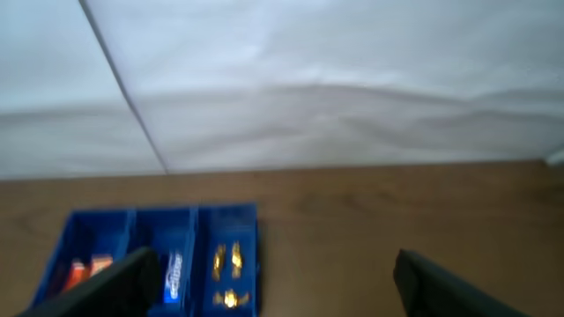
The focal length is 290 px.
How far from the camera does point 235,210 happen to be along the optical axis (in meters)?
0.468

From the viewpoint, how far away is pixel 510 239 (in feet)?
1.668

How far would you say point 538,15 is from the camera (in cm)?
35.3

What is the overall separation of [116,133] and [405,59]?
0.467m

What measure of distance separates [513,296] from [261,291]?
0.400 metres

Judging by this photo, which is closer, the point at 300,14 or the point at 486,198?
the point at 300,14

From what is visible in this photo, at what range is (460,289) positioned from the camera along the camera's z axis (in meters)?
0.068

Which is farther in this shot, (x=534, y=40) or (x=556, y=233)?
(x=556, y=233)

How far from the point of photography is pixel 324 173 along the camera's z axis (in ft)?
1.942

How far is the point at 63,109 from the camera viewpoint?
44.1 cm

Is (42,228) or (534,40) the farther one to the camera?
(42,228)

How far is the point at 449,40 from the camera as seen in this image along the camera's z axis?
1.230 ft

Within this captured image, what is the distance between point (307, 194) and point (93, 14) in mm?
426

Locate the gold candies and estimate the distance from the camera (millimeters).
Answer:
(236, 261), 481 millimeters

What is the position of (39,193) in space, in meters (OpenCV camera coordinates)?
(-0.477, 0.063, 0.565)

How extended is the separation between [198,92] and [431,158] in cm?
46.4

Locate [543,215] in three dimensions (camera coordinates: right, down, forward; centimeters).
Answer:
(49.3, 10.1, 53.8)

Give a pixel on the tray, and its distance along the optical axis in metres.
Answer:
(162, 219), 0.477 metres

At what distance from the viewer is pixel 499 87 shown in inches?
17.22
